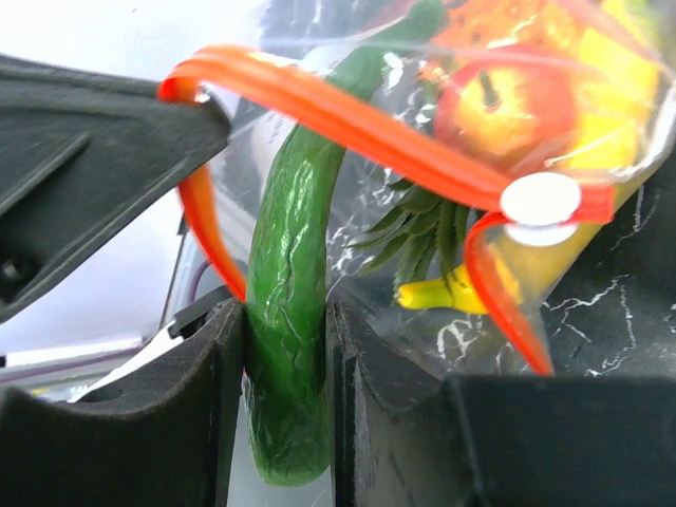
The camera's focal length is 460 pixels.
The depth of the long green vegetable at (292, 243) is 123 millimeters.
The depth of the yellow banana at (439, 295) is 241 millimeters.
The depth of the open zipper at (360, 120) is 106 millimeters.
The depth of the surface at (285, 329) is 126 millimeters.
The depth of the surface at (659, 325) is 267 millimeters.
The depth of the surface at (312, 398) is 130 millimeters.
